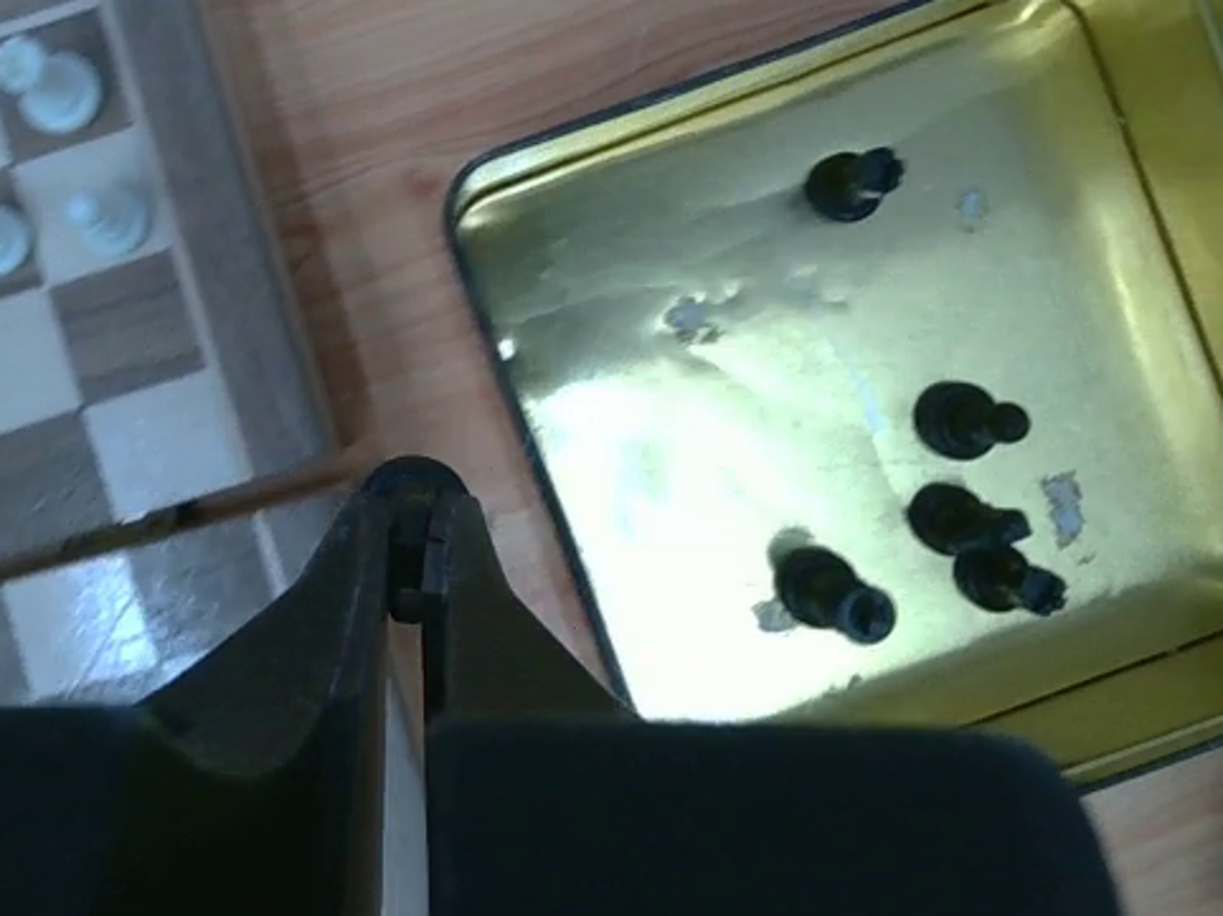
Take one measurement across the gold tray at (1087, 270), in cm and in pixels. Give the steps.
Real size ≈ 18.0 cm
Edges: (814, 42), (1087, 780)
Size in pixels = sqrt((1087 - 814)^2 + (780 - 42)^2) = 787 px
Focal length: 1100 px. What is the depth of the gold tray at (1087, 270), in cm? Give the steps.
Depth = focal length * real size / size in pixels = 1100 * 18.0 / 787 = 25.2 cm
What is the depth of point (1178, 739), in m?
0.226
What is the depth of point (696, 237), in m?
0.276
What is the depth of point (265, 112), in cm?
28.1
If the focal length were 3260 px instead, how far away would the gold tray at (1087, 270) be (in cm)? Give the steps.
Depth = focal length * real size / size in pixels = 3260 * 18.0 / 787 = 74.6 cm
